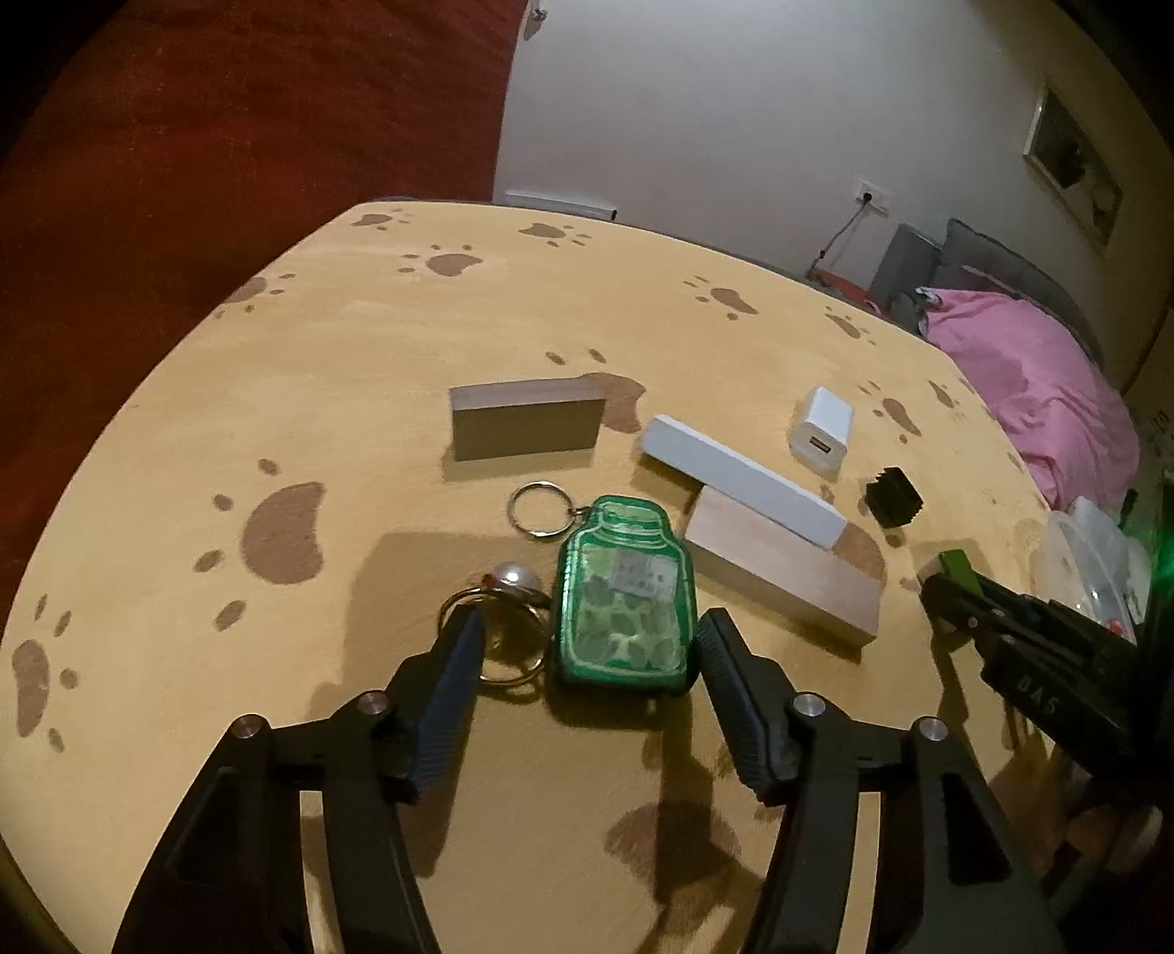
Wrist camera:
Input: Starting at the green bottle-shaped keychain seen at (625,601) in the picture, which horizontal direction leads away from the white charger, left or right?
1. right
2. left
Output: 2
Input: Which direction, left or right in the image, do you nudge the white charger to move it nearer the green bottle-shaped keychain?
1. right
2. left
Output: 2
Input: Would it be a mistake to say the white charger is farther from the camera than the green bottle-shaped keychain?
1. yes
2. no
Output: 2
